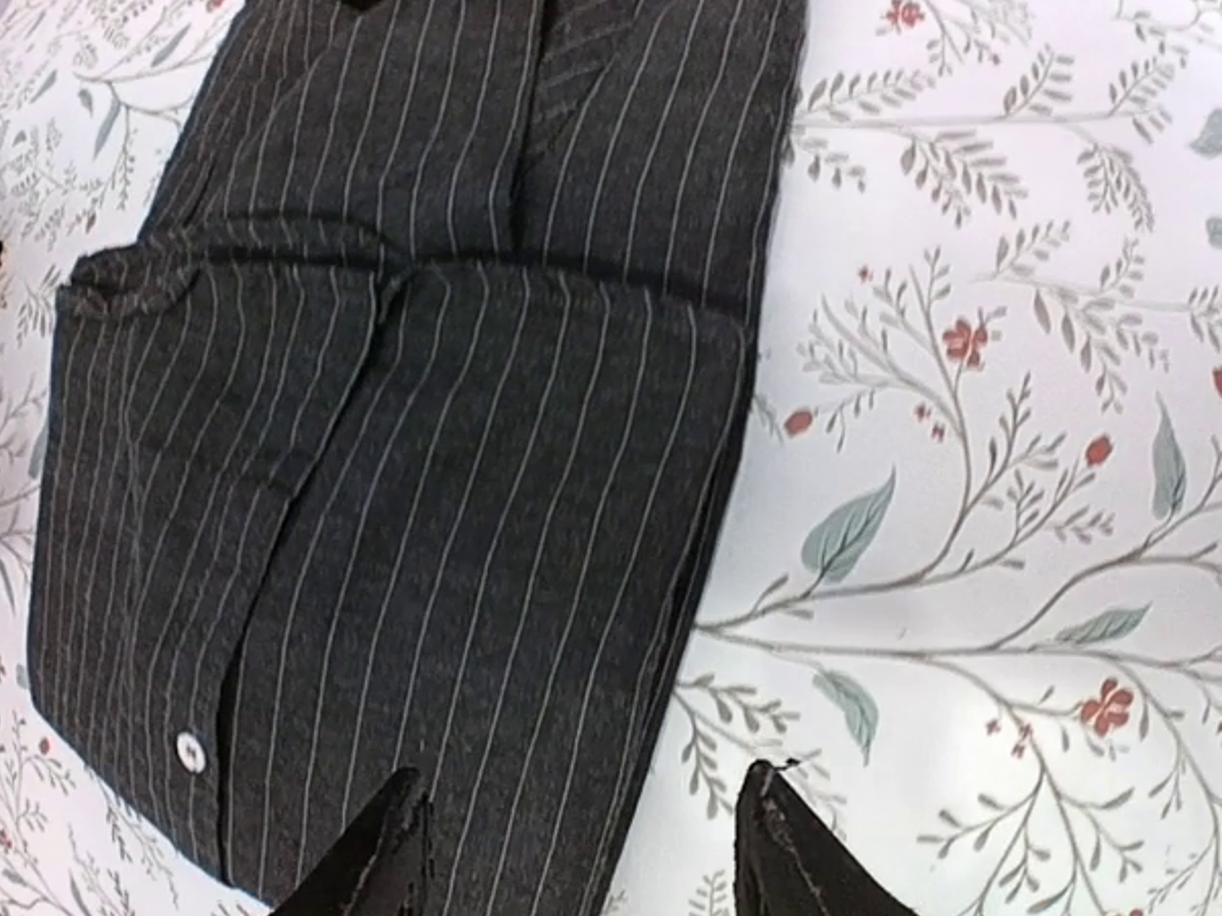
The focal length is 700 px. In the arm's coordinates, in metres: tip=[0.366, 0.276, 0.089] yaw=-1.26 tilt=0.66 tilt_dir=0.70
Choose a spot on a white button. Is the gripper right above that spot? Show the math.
White button: pixel (190, 749)
Where the gripper would land: (666, 699)
Gap right in the picture ~ -0.128 m
Gap up in the picture ~ -0.021 m
Picture right, in the arm's axes = (cos(yaw), sin(yaw)) = (cos(-1.26), sin(-1.26)) = (0.306, -0.952)
Picture up, in the arm's axes = (-sin(yaw), cos(yaw)) = (0.952, 0.306)
Move = gap right * picture right + gap up * picture up = -0.128 * (0.306, -0.952) + (-0.021) * (0.952, 0.306) = (-0.059, 0.115) m
New position = tip + move = (0.366, 0.276) + (-0.059, 0.115) = (0.307, 0.391) m
Distance to move = sqrt((-0.059)**2 + 0.115**2) = 0.129 m
Lined up (within 0.02 m)? 0.129 >= 0.02, so no
